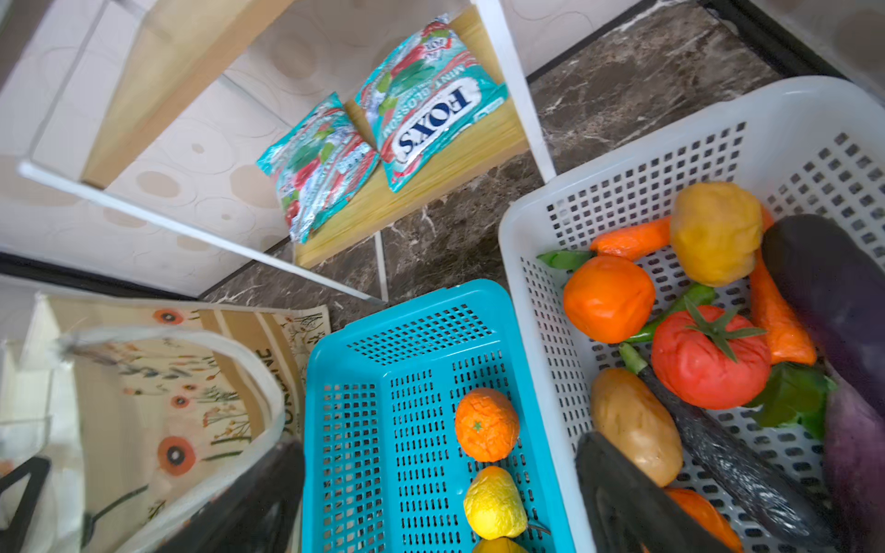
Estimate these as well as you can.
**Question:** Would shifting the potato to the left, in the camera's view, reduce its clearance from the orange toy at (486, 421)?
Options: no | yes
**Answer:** yes

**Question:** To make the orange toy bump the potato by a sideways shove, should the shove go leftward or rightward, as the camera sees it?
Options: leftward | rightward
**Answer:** rightward

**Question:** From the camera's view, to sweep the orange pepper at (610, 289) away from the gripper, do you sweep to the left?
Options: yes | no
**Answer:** no

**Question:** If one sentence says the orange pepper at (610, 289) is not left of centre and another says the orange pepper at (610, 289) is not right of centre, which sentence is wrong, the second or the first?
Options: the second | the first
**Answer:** the second

